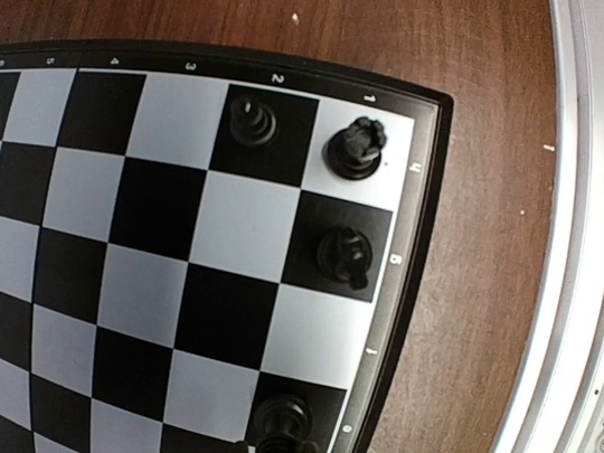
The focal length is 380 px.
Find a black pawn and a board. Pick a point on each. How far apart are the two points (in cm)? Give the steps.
Black pawn: at (254, 124), depth ≈ 10.7 cm
Board: at (115, 289), depth ≈ 12.7 cm
Difference across the image ≈ 7.2 cm
Depth difference = 12.7 − 10.7 = 2.0 cm
Distance = √(difference across the image² + depth difference²) = √(7.2² + 2.0²) = 7.5 cm
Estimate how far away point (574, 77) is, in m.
0.12
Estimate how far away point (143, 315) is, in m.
0.13
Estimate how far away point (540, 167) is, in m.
0.13
